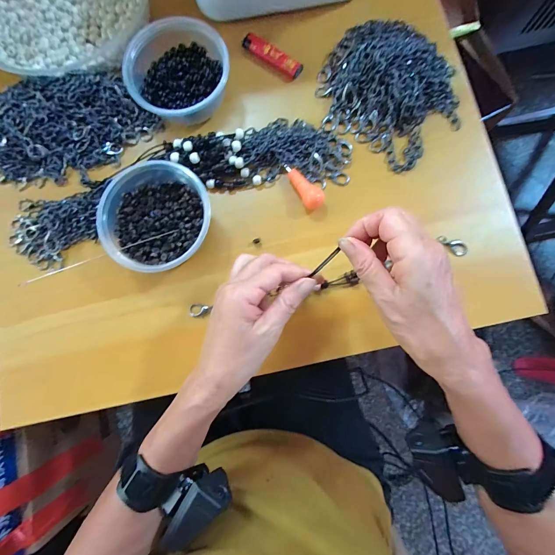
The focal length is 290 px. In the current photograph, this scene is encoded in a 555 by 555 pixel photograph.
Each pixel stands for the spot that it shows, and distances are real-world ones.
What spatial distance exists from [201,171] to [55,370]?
275 mm

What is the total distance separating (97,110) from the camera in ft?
1.102

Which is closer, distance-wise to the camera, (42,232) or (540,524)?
(540,524)

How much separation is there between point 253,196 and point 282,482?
0.316 metres

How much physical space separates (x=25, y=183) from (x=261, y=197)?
286 millimetres

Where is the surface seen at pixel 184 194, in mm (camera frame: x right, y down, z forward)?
(-100, -89, 316)

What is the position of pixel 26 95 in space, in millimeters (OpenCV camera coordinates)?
(-279, -202, 328)

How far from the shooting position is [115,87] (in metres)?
0.338

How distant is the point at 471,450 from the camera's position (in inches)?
9.45

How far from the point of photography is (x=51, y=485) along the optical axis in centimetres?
57.8

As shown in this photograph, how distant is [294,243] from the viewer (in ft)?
1.070

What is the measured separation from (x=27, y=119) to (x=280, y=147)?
0.926 ft

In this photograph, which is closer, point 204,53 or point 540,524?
point 540,524

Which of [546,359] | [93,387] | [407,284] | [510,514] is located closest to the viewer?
[407,284]

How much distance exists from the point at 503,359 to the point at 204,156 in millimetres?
919

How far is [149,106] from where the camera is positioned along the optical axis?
1.045 ft

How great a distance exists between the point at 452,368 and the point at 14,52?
578 millimetres

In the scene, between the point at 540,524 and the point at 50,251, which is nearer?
the point at 540,524

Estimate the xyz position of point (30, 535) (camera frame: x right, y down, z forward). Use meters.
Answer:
(-0.441, 0.460, 0.526)

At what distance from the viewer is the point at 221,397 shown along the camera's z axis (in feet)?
0.772

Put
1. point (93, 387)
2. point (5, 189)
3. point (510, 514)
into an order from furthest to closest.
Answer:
point (5, 189)
point (93, 387)
point (510, 514)

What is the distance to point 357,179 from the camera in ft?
1.106

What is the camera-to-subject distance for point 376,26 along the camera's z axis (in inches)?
13.62
